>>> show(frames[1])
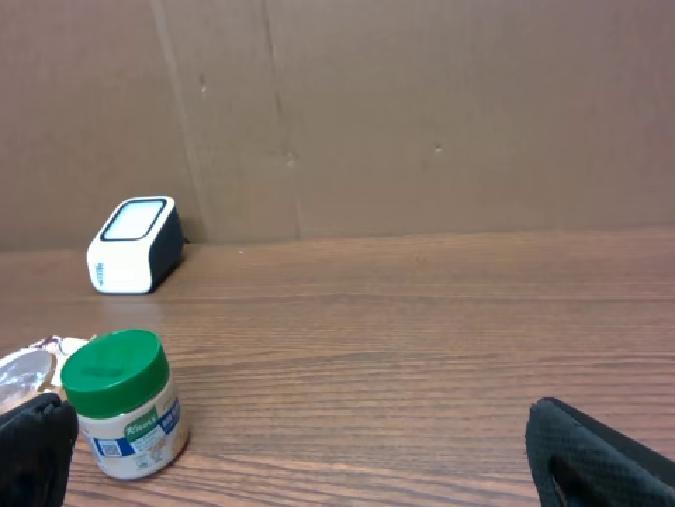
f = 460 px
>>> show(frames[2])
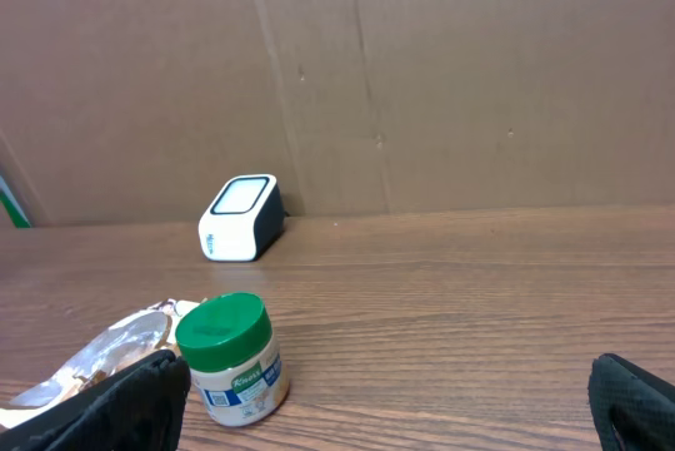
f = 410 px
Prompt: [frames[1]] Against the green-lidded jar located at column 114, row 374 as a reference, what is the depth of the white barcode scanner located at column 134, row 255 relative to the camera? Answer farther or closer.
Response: Farther.

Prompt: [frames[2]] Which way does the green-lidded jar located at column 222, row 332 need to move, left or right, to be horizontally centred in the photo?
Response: Right.

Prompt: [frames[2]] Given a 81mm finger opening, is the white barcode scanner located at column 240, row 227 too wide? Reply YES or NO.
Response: YES.

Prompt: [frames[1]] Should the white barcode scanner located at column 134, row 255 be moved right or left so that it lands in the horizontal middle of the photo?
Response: Right.

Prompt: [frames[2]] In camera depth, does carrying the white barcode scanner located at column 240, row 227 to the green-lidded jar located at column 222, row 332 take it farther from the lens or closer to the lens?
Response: Closer.

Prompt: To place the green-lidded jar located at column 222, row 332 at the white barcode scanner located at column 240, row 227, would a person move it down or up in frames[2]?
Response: Up.

